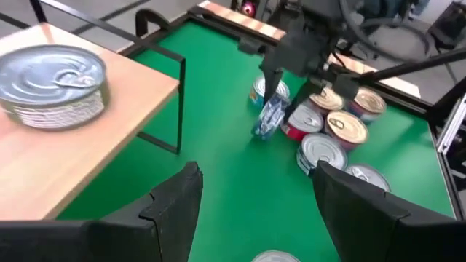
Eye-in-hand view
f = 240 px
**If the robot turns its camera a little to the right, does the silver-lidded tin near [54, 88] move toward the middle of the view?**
no

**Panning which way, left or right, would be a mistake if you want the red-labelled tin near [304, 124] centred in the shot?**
left

